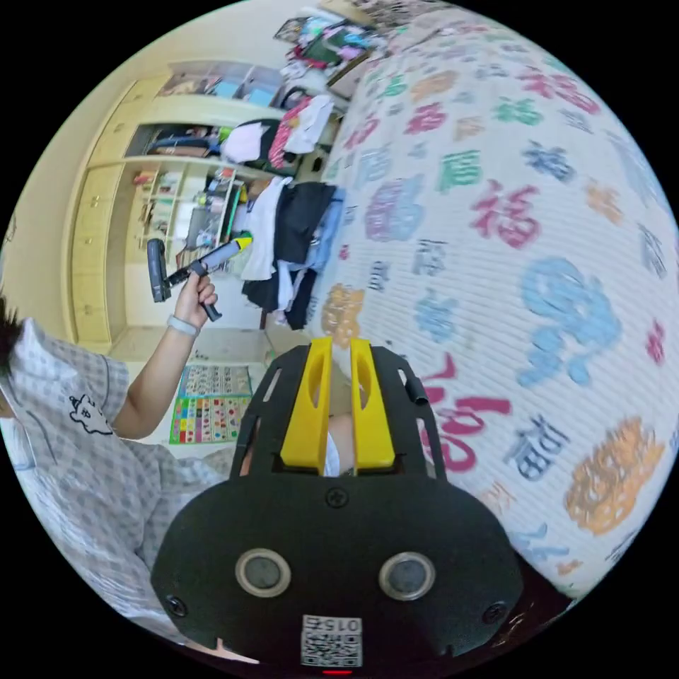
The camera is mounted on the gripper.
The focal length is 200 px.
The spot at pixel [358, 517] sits 4.0cm from the camera.
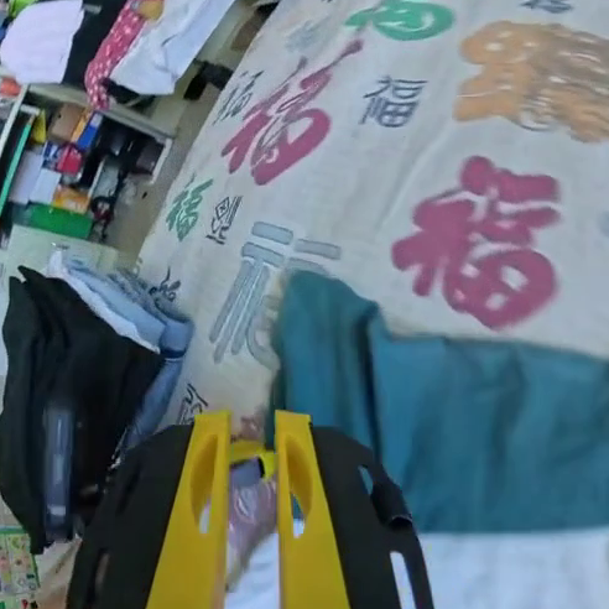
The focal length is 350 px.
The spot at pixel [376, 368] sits 21.6cm from the camera.
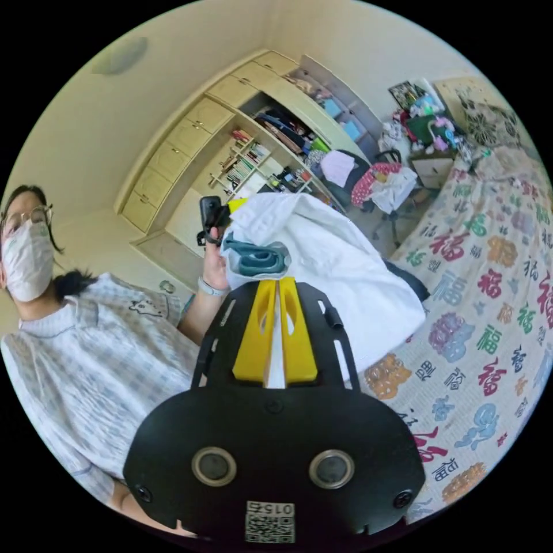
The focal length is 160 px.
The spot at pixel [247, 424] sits 3.9cm from the camera.
